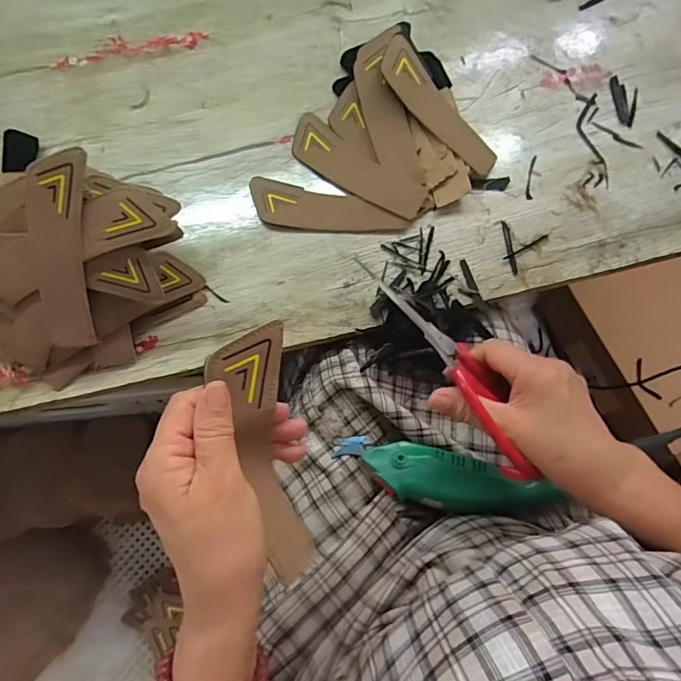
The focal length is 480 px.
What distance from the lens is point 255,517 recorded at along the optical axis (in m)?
0.242

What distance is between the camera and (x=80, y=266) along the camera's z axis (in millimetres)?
383

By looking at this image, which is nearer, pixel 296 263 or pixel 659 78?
pixel 296 263

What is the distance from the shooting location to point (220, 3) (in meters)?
0.547

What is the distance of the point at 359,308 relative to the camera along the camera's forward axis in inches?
17.46

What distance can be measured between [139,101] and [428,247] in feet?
1.150

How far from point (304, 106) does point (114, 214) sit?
0.244 meters

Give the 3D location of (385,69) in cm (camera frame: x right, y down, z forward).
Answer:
(4.4, -26.6, 46.6)

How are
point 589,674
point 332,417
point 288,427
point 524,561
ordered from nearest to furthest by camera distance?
1. point 589,674
2. point 524,561
3. point 288,427
4. point 332,417

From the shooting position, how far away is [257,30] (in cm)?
53.8

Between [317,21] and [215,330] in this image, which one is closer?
[215,330]

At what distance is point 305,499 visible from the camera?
0.416 m

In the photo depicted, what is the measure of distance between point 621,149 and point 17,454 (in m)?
0.840

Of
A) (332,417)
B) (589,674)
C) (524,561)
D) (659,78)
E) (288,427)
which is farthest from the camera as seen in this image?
(659,78)

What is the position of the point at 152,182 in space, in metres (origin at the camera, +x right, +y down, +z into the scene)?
(-0.191, -0.160, 0.483)

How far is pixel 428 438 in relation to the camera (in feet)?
1.387

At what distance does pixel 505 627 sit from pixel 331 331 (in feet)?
0.926

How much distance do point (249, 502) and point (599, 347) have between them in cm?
82.8

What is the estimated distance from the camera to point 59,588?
0.688m

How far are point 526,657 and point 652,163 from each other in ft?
1.598

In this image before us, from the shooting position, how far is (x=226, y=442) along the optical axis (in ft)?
0.822

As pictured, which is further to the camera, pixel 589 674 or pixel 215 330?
pixel 215 330

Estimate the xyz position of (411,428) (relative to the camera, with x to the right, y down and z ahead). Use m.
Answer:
(0.063, 0.078, 0.422)
